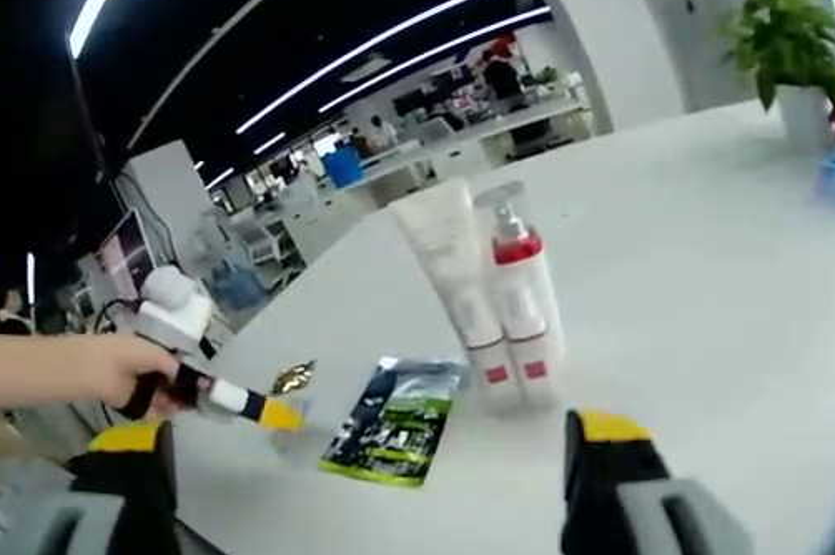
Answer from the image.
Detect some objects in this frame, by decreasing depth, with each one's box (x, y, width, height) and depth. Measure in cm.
- computer monitor: [393, 88, 34, 30]; 482.5 cm
- computer monitor: [431, 63, 43, 38]; 432.4 cm
- blue bin: [211, 263, 57, 48]; 365.1 cm
- white office chair: [231, 216, 52, 50]; 355.9 cm
- white office chair: [416, 116, 40, 29]; 340.2 cm
- blue bin: [323, 146, 40, 42]; 302.9 cm
- computer monitor: [95, 209, 61, 92]; 72.2 cm
- gold foil wrapper: [269, 359, 47, 36]; 46.6 cm
- white squeeze tube: [389, 179, 133, 233]; 24.5 cm

